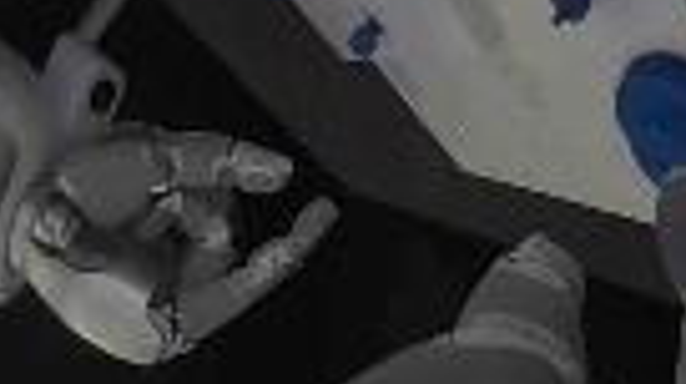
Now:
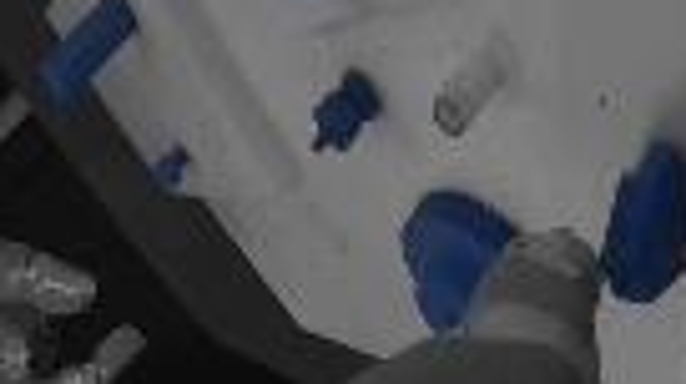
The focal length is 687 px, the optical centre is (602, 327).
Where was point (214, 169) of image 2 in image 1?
[410, 38]
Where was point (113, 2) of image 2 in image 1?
out of view
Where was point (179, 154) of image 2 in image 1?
[371, 26]
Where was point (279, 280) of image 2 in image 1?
[456, 133]
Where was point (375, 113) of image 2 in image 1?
out of view
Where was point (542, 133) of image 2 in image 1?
out of view
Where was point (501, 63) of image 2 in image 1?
out of view
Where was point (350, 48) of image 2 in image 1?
out of view
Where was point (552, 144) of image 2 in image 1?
out of view
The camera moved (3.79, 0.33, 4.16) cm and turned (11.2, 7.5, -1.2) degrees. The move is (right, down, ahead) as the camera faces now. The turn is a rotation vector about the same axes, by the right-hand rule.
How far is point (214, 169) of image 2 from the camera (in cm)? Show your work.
Match in image 1: (410, 38)
Lens distortion: too large to triangulate
Depth ≈ 25.8 cm
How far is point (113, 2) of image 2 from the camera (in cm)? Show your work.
Match in image 1: out of view, so can't triangulate
Depth ≈ 19.8 cm
